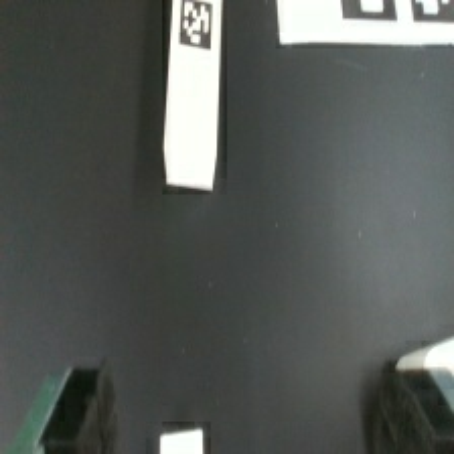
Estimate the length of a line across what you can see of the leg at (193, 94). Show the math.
True size ≈ 3.1 cm
Edge pixels: (168, 93), (218, 95)
Size in pixels = √((218 - 168)² + (95 - 93)²) = 50 px
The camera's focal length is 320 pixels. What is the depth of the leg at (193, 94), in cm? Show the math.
Distance = focal length × true size / size in pixels = 320 × 3.1 / 50 = 19.8 cm
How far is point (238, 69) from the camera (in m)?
0.23
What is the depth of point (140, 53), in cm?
22.7
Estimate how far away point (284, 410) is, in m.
0.19
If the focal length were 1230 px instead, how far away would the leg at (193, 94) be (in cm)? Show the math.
Distance = focal length × true size / size in pixels = 1230 × 3.1 / 50 = 76.3 cm
